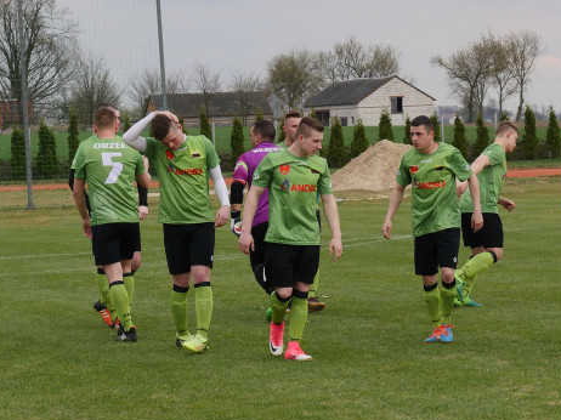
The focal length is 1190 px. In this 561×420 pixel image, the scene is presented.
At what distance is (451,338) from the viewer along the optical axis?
1011 centimetres

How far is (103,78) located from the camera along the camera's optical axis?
3405 cm

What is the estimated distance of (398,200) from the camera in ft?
35.8

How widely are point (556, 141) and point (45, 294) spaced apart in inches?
1975

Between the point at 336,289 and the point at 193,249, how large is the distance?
3.93 meters

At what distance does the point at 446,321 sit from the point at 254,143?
10.7 feet

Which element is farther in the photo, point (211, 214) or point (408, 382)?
point (211, 214)

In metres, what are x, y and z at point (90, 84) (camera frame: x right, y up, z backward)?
(-5.34, 3.55, -34.63)

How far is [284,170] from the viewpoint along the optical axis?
9.59 meters

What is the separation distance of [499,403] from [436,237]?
120 inches

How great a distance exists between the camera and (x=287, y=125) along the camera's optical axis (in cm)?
1141

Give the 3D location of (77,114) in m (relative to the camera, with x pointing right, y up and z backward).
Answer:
(-6.76, 3.18, -40.92)

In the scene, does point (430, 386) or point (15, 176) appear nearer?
point (430, 386)

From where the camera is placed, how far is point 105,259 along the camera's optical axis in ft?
35.9

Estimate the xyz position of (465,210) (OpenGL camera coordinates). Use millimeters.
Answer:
(2207, -5, -14121)

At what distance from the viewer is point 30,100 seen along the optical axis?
118 feet

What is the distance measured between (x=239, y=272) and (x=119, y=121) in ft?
17.0

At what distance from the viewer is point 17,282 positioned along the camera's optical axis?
52.4 ft

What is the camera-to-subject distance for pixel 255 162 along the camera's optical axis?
38.4ft

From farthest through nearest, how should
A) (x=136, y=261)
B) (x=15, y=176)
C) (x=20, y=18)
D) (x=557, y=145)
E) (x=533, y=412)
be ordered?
1. (x=557, y=145)
2. (x=15, y=176)
3. (x=20, y=18)
4. (x=136, y=261)
5. (x=533, y=412)

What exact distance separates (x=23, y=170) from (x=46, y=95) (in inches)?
330

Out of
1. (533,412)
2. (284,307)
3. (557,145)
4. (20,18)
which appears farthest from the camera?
(557,145)

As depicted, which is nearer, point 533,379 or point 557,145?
point 533,379
